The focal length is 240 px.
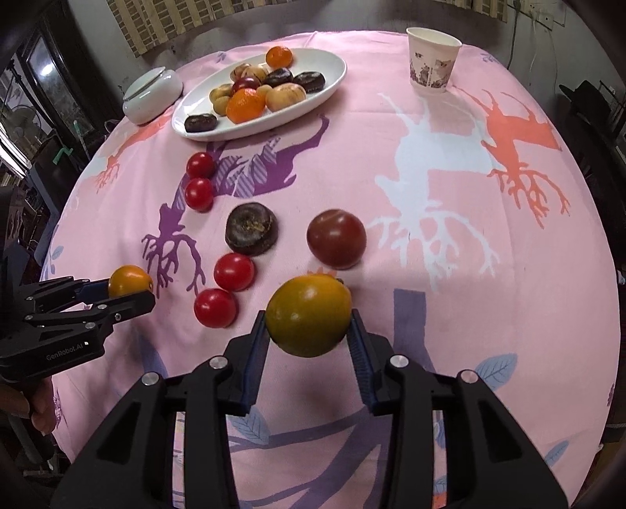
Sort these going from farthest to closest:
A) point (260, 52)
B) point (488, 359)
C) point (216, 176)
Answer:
point (260, 52) > point (216, 176) > point (488, 359)

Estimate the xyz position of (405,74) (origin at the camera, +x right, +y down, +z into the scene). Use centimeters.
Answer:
(14.1, -26.7, 25.9)

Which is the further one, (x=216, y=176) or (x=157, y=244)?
(x=216, y=176)

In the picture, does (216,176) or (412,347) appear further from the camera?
(216,176)

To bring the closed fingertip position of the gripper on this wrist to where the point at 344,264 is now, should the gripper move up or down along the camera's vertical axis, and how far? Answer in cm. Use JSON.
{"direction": "up", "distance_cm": 3.1}

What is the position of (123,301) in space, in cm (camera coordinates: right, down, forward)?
(-13.3, 3.2, 13.2)

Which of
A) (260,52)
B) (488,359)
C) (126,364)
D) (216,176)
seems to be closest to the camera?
(488,359)

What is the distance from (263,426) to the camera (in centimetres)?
13.6

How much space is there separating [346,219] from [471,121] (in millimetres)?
214

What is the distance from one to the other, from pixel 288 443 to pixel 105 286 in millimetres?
193

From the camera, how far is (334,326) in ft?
0.350

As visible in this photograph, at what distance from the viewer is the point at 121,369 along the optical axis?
0.165m

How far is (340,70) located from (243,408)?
0.350m

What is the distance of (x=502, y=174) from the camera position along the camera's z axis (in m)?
0.165

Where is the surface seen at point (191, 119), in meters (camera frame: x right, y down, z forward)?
(-0.151, -0.174, 0.243)

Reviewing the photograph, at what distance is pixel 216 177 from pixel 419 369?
0.802 ft

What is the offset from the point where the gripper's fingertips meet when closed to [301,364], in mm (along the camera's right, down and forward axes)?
(-7, 36, 21)

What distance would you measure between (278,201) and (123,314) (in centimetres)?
15.5

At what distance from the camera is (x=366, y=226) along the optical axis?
7.10 inches

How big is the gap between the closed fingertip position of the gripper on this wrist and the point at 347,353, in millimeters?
41

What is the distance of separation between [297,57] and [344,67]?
0.129 metres

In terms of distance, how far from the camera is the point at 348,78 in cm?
27.4

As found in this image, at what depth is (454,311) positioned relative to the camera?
14.2 cm

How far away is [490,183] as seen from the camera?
0.546 ft

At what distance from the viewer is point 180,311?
0.180 meters

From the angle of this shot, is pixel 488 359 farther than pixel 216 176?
No

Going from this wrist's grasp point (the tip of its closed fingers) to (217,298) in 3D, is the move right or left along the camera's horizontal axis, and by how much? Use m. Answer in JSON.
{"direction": "left", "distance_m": 0.064}
